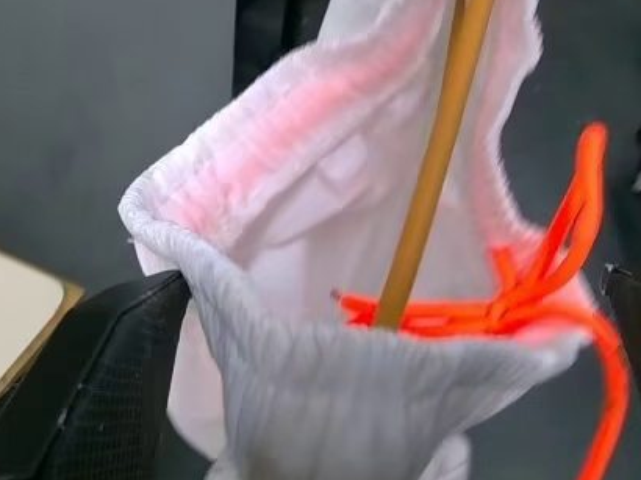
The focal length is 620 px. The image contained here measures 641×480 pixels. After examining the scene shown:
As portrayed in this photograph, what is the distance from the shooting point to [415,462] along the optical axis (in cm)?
9.5

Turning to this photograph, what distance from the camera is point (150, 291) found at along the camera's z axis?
8.8cm

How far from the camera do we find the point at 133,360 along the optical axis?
3.15 inches

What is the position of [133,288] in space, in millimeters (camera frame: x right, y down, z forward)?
(-27, 7, 89)

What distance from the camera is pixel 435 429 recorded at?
0.09 metres

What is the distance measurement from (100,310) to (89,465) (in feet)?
0.07

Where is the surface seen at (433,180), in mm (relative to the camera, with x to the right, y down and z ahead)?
(20, -10, 108)

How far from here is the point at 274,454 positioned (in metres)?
0.09

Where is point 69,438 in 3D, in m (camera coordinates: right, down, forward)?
(-0.026, 0.020, 0.064)

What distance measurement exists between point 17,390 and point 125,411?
0.52 inches

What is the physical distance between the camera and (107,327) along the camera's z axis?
0.08m

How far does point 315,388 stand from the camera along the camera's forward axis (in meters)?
0.09

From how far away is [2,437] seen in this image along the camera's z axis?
0.06 meters

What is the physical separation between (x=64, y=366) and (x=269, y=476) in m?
0.04

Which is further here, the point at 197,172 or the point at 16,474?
the point at 197,172

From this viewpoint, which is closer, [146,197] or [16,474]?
[16,474]

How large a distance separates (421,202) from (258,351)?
40mm

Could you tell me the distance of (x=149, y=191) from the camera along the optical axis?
122 millimetres

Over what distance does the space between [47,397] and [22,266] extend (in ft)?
0.95
